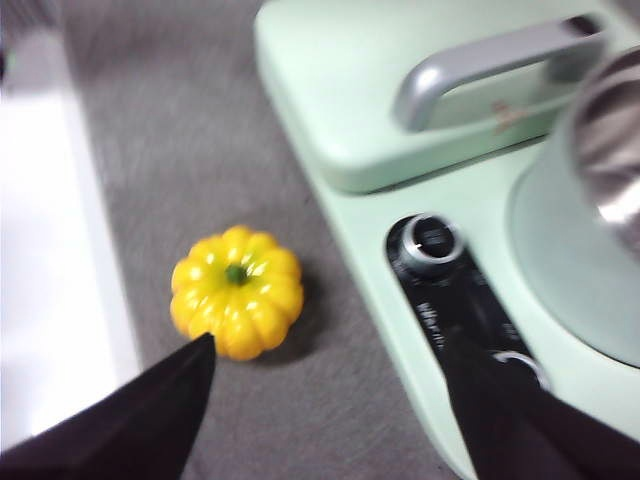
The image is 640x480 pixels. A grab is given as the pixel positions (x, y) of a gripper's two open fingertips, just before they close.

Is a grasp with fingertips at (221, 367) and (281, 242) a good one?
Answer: Yes

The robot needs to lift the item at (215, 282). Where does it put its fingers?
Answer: [[171, 326], [304, 267]]

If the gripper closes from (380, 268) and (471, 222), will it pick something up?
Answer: No

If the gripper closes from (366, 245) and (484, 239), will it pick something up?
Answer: No

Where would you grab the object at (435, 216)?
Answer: [[406, 302], [447, 204]]

